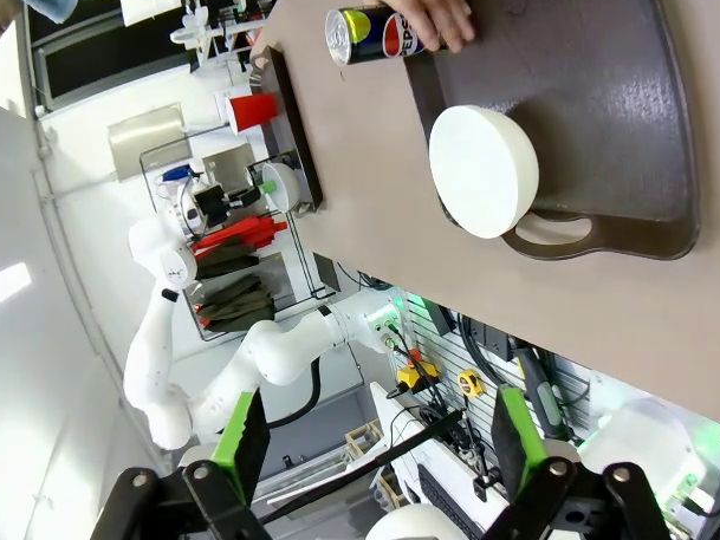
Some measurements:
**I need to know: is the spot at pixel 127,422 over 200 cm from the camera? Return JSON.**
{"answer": true}

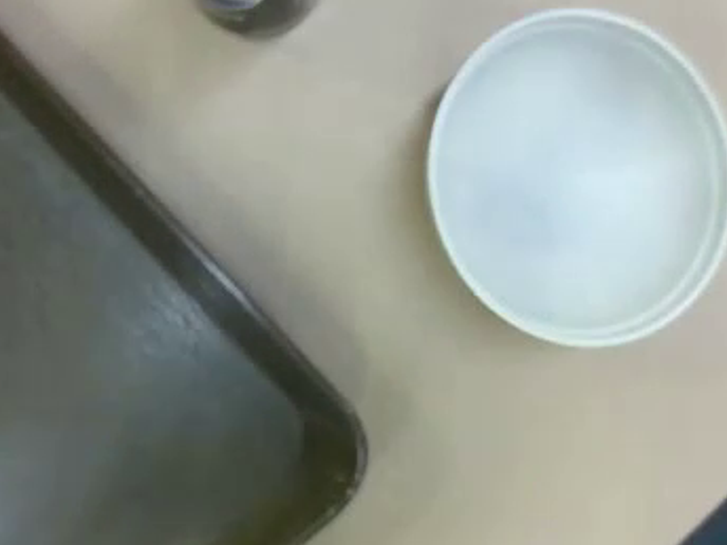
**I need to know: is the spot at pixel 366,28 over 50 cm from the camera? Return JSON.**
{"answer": false}

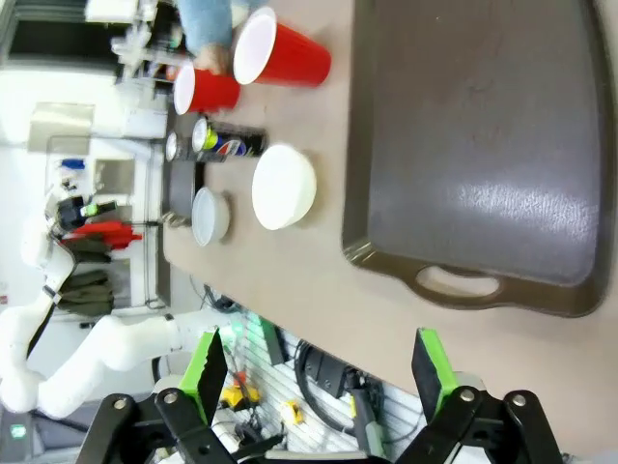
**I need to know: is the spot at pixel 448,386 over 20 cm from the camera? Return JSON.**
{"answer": false}

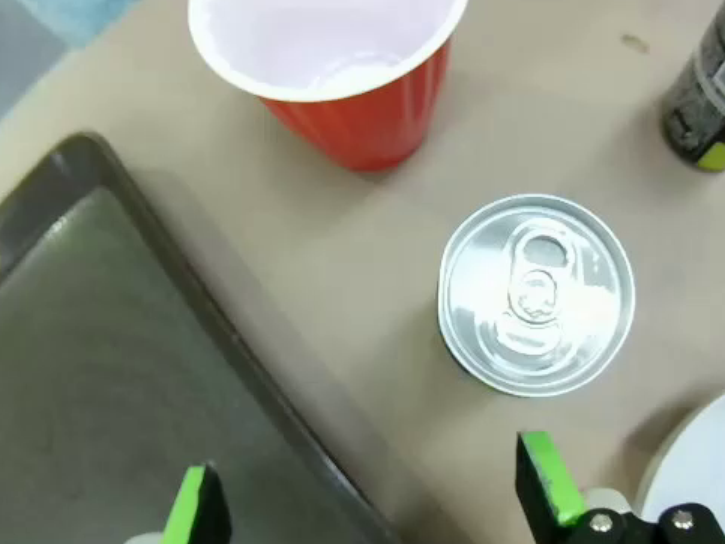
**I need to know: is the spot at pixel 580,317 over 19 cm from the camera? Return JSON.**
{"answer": true}

